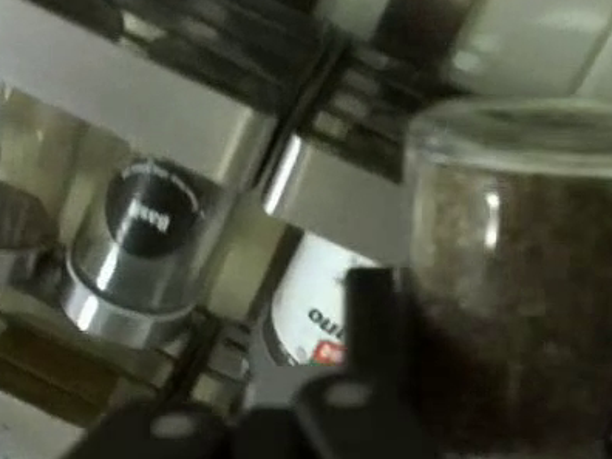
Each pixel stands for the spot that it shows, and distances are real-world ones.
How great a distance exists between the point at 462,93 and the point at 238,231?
97 mm

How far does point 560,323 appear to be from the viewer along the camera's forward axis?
13.3 cm

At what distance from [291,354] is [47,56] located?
12.7cm

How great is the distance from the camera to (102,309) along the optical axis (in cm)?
34.6

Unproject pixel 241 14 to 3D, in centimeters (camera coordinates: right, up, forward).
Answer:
(-2.0, 6.8, 35.7)

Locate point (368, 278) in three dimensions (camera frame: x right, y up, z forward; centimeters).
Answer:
(0.9, -0.7, 15.8)

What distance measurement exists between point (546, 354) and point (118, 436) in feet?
0.170

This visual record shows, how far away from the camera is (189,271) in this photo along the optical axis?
34.5 cm

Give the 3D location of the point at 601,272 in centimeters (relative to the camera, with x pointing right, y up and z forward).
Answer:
(3.5, -0.5, 13.2)

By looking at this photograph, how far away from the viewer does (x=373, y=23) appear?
0.362 m

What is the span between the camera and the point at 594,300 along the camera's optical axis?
13.2 centimetres

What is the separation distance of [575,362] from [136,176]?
0.212m

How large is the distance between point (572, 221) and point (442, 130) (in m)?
0.023

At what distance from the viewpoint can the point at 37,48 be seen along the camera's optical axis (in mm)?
299

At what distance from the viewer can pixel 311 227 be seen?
0.306 meters

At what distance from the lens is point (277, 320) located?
0.372 metres

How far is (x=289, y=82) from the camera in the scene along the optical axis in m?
0.323

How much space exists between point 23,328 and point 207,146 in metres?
0.132
